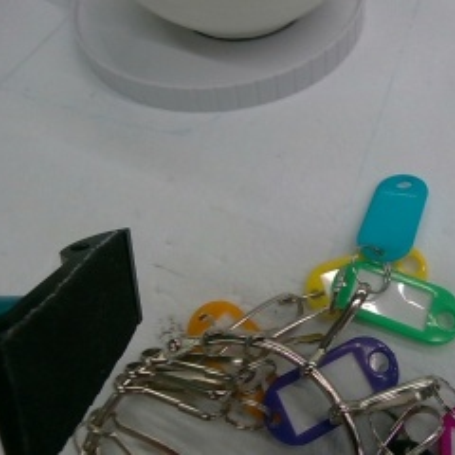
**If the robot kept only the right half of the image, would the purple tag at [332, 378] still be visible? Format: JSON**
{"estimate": "yes"}

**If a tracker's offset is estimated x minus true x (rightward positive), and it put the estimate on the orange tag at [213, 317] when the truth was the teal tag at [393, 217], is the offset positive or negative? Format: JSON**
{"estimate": "negative"}

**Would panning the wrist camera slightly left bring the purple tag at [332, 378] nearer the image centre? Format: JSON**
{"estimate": "no"}

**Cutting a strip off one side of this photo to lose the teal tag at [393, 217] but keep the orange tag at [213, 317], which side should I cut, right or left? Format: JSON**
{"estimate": "right"}

